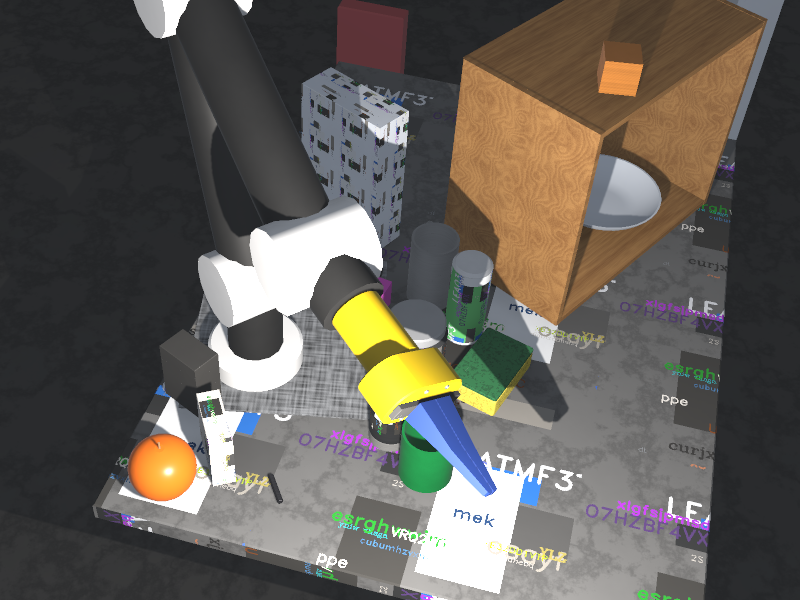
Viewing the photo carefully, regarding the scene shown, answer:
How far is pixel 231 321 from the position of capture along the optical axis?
1309mm

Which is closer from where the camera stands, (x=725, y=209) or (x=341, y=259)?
(x=341, y=259)

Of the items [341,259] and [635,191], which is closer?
[341,259]

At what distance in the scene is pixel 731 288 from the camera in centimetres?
281.4

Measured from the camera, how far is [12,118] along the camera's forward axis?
3132 millimetres

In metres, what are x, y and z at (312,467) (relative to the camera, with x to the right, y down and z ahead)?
(-0.106, 0.203, 1.330)

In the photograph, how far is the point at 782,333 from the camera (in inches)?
106.70

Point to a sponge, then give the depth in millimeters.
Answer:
(492,370), 1411 millimeters

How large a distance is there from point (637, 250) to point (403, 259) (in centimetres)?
35.0

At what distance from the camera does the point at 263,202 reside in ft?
3.594

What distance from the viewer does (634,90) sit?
1.348 metres

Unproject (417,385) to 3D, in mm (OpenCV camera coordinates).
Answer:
(16, 78, 1005)

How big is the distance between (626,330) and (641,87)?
345 millimetres

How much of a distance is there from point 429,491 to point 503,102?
1.608ft

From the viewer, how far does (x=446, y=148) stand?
5.886 feet

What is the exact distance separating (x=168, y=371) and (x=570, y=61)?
639 mm

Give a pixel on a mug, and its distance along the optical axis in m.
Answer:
(431, 266), 1.469 m

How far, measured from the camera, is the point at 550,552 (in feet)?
4.154

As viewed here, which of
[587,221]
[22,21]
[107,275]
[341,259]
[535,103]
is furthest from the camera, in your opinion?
[22,21]
